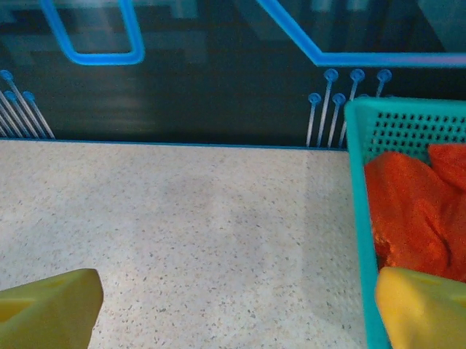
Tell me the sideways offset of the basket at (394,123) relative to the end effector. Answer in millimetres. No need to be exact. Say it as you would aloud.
Right by two hundred twenty-six millimetres.
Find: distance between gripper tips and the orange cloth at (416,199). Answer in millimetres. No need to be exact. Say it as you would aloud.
Two hundred ninety-seven millimetres.
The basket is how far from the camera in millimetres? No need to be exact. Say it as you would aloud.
Four hundred four millimetres.
